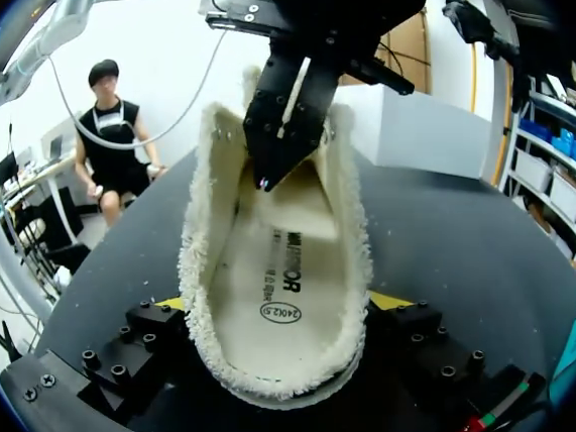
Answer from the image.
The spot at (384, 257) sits 6 in from the camera.
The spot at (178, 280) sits 5 in from the camera.
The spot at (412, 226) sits 7 in from the camera.
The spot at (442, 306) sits 4 in from the camera.
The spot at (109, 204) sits 33 in from the camera.
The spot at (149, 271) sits 5 in from the camera.
